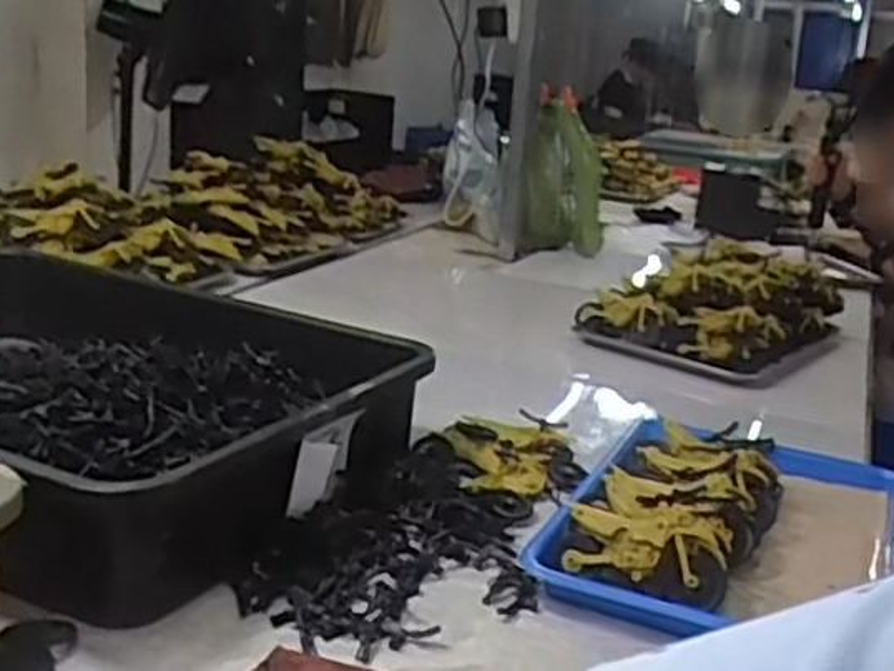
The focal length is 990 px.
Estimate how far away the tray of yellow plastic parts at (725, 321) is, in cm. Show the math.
Edge pixels: (596, 292), (834, 343)
Physical size ≈ 32.4 cm
Size in pixels = sqrt((834 - 596)^2 + (343 - 292)^2) = 243 px
Depth = focal length * physical size / size in pixels = 990 * 32.4 / 243 = 132.0 cm
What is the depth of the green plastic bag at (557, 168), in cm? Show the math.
Edge pixels: (561, 98), (561, 247)
Physical size ≈ 26.5 cm
Size in pixels = 247 - 98 = 149 px
Depth = focal length * physical size / size in pixels = 990 * 26.5 / 149 = 176.1 cm
